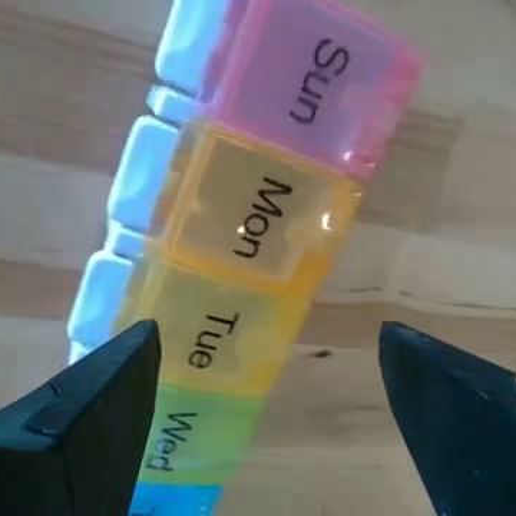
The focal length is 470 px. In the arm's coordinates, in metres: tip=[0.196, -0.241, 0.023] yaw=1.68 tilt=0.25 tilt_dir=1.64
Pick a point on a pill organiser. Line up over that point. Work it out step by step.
Pill organiser: at (245, 244)
Where the gripper would land: (272, 332)
Offset right in the picture ≈ -0.008 m
Offset up in the picture ≈ 0.023 m
Picture right, in the arm's axes = (cos(yaw), sin(yaw)) = (cos(1.68), sin(1.68)) = (-0.109, 0.994)
Picture up, in the arm's axes = (-sin(yaw), cos(yaw)) = (-0.994, -0.109)
Move = offset right × picture right + offset up × picture up = -0.008 × (-0.109, 0.994) + 0.023 × (-0.994, -0.109) = (-0.022, -0.010) m
Target = tip + move = (0.196, -0.241) + (-0.022, -0.010) = (0.174, -0.251) m
Length of the move = √((-0.022)² + (-0.010)²) = 0.024 m
Already lined up (within 0.02 m)? 0.024 ≥ 0.02, so no
